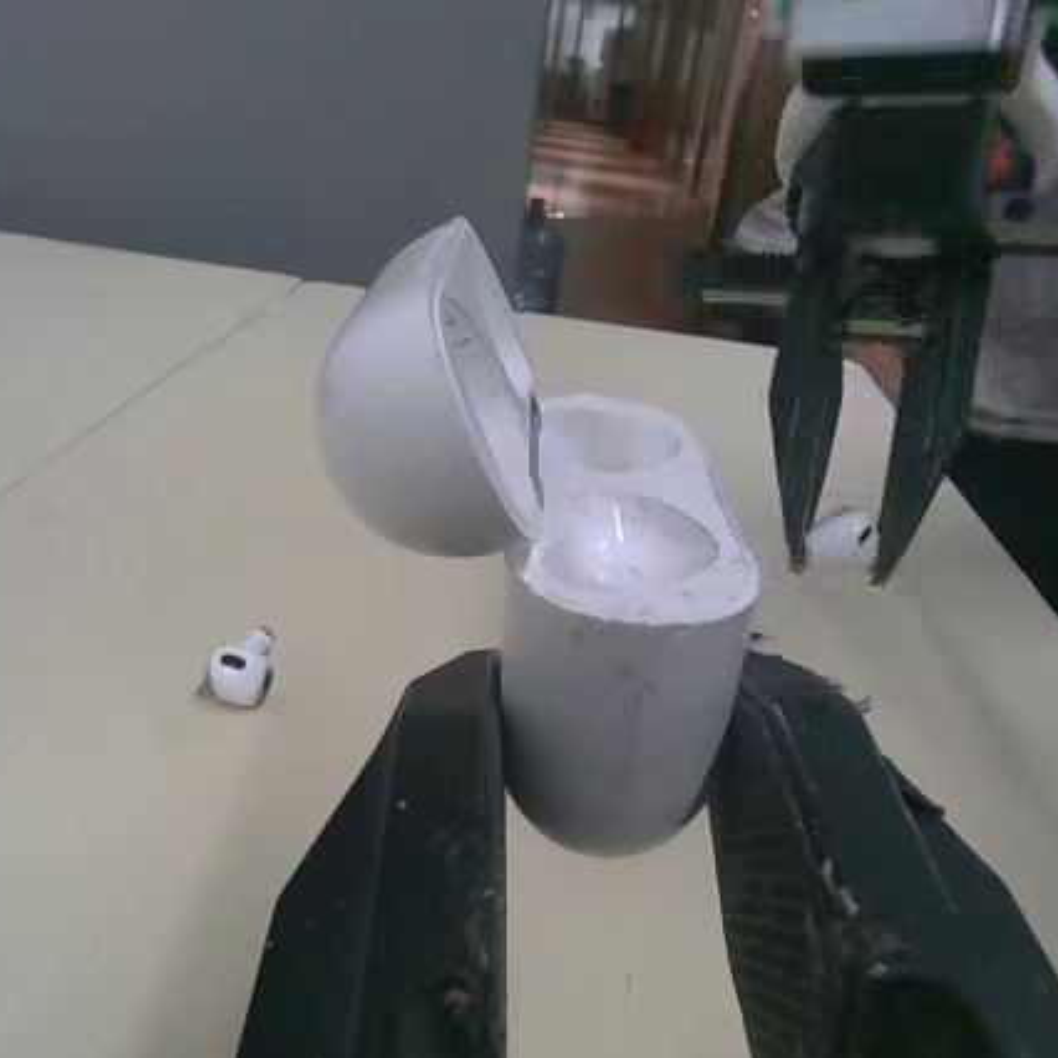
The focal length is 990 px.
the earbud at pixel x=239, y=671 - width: 1.6 cm
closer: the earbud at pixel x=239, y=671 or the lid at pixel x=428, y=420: the lid
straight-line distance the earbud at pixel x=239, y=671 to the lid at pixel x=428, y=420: 19.9 cm
